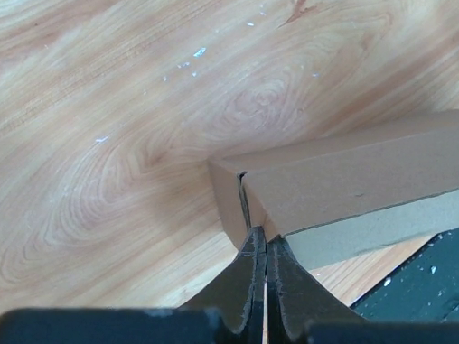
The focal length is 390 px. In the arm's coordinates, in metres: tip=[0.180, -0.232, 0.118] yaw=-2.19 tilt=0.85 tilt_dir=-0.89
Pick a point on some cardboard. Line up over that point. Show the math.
Cardboard: at (416, 177)
Spot straight below the gripper: (218, 204)
Error right in the picture ~ 0.065 m
Error up in the picture ~ 0.023 m
Picture right, in the arm's axes = (cos(yaw), sin(yaw)) = (cos(-2.19), sin(-2.19)) = (-0.580, -0.814)
Picture up, in the arm's axes = (-sin(yaw), cos(yaw)) = (0.814, -0.580)
Move = error right * picture right + error up * picture up = 0.065 * (-0.580, -0.814) + 0.023 * (0.814, -0.580) = (-0.019, -0.066) m
Goal = tip + move = (0.180, -0.232) + (-0.019, -0.066) = (0.161, -0.298) m
Distance to move = sqrt((-0.019)**2 + (-0.066)**2) = 0.069 m
Lined up before the move (within 0.02 m)? 0.069 >= 0.02, so no
